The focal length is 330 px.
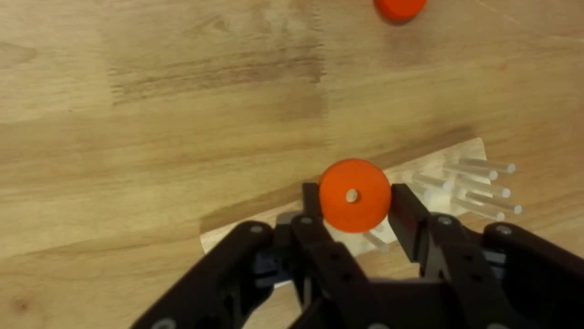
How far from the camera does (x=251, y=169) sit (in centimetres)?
22.4

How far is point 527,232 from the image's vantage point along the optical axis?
0.119 metres

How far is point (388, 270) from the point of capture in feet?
0.849

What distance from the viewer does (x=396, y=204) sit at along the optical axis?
0.157 meters

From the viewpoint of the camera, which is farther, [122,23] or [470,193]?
[470,193]

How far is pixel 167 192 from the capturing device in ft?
0.699

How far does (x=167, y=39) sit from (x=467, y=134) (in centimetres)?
22.4

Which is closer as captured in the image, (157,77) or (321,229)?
(321,229)

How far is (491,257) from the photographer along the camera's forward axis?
0.373 feet

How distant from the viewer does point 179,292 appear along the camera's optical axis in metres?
0.089

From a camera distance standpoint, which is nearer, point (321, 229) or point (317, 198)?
point (321, 229)

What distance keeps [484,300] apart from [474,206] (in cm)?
17.5

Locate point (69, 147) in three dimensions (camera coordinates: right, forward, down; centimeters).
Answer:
(-13.2, 19.7, -1.1)

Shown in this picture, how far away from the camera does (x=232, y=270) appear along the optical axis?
0.319 feet

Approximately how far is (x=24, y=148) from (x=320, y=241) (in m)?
0.185

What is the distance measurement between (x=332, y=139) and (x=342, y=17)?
8.3 cm

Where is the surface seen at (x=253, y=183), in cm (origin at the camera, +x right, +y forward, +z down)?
(-2.7, 22.5, 1.2)

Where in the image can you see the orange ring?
[355, 217]
